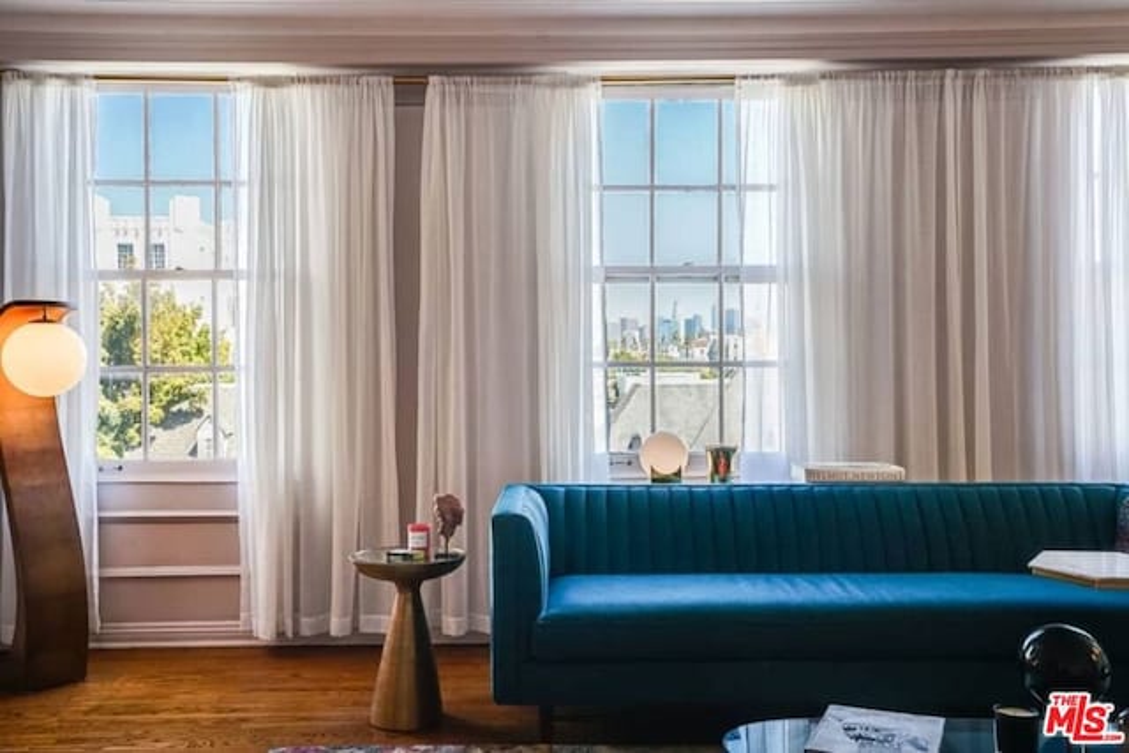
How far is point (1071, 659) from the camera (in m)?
2.127
